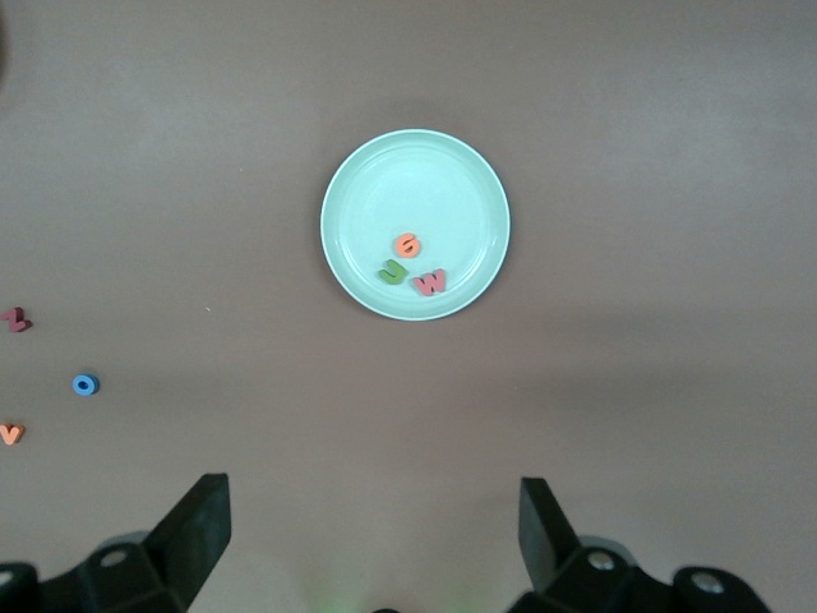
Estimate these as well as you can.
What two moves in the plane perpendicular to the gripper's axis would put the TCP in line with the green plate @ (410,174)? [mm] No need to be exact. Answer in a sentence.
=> Shift 13 millimeters to the right and 159 millimeters up.
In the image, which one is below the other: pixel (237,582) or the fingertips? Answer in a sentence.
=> Pixel (237,582) appears below the fingertips in the image.
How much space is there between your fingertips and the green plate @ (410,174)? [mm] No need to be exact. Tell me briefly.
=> 414 millimeters.
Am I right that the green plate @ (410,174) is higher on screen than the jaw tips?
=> Yes.
